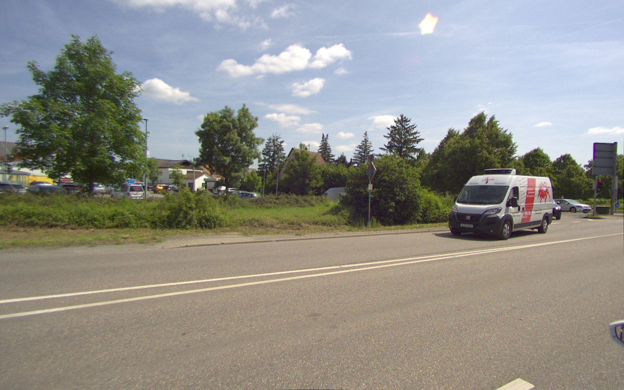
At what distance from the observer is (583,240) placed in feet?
36.7

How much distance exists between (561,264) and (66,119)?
21.9 m

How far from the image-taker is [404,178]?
67.3ft

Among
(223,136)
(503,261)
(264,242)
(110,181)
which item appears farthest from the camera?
(223,136)

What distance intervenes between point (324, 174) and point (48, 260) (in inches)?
1835

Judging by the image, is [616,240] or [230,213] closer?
[616,240]

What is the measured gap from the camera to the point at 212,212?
1520cm

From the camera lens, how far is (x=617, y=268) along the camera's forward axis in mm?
6861

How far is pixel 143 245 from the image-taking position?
28.1 ft

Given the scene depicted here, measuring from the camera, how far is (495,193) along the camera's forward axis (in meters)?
13.7

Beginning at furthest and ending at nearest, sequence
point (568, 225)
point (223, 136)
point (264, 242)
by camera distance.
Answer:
1. point (223, 136)
2. point (568, 225)
3. point (264, 242)

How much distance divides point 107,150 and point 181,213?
7.66m

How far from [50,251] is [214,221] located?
755 cm

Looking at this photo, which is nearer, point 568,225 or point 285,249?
point 285,249

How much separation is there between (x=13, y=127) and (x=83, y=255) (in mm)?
15517

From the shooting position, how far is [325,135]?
7266 cm

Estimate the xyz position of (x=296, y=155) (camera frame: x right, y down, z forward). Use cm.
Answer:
(-220, -497, 3912)

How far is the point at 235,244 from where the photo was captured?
9063 mm

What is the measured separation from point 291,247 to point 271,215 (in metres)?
10.6

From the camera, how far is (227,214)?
1682 centimetres

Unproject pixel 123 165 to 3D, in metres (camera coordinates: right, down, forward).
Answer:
(-11.58, -1.87, 19.38)

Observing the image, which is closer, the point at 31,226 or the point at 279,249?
the point at 279,249

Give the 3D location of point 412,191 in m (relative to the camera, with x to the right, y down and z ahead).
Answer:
(6.14, -0.35, 19.96)
